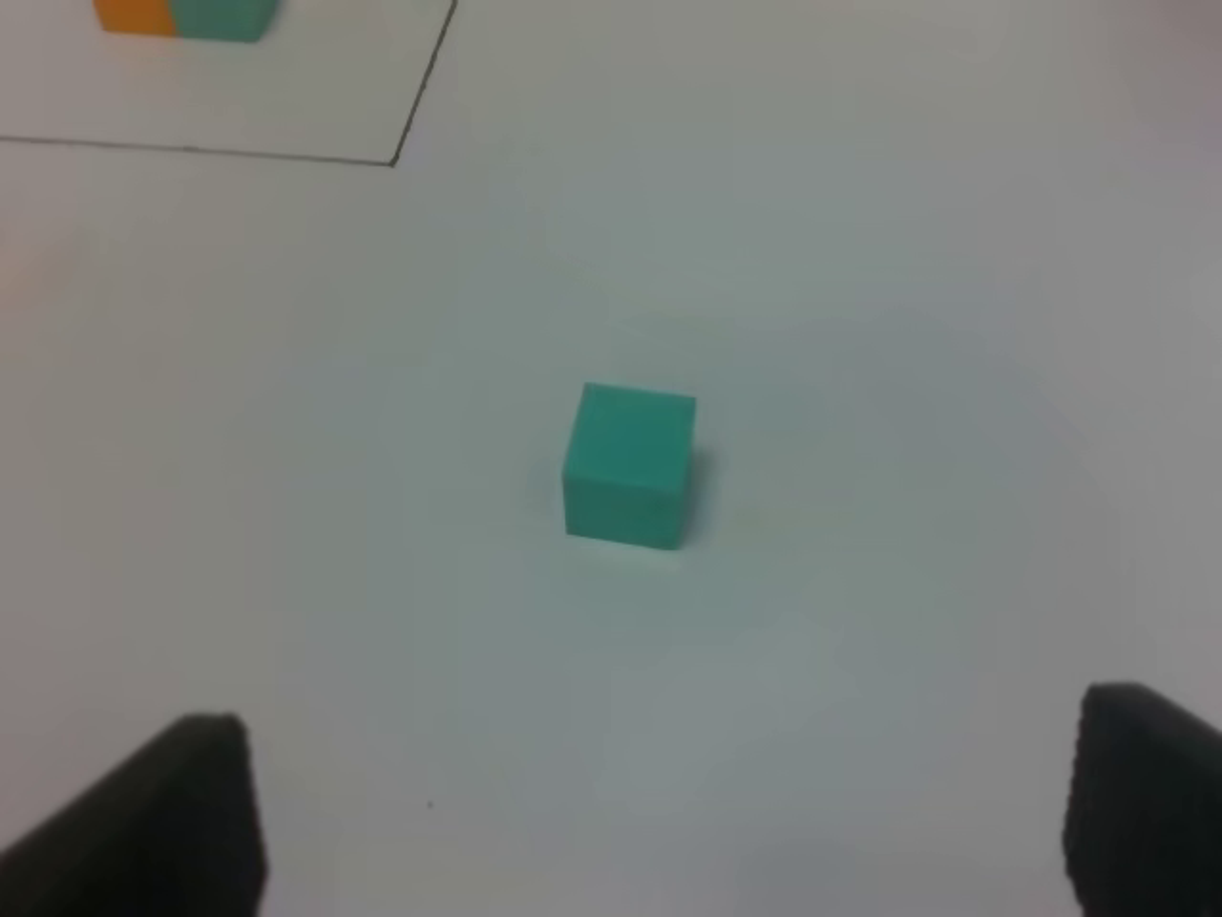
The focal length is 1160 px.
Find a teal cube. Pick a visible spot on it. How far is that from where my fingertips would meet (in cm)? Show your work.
Where the fingertips would meet: at (639, 749), depth ≈ 12.0 cm
Teal cube: at (629, 465), depth ≈ 39.1 cm
Forward = object depth - fingertip depth = 39.1 - 12.0 = 27.1 cm
Right of the fingertips ≈ 0.2 cm
Down from the fingertips ≈ -2.8 cm
Straight-line distance = √(forward² + right² + down²) = √(27.1² + 0.2² + (-2.8)²) = 27.2 cm
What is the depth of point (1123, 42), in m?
0.607
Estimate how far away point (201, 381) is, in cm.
46.2
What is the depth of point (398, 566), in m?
0.411
